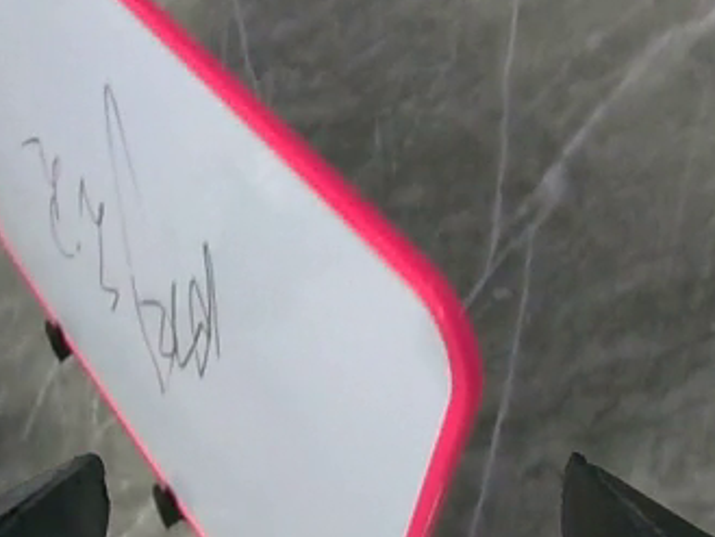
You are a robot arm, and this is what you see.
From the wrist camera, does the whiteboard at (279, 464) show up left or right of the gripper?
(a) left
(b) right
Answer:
a
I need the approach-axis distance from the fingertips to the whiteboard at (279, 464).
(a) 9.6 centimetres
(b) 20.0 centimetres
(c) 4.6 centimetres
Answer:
a
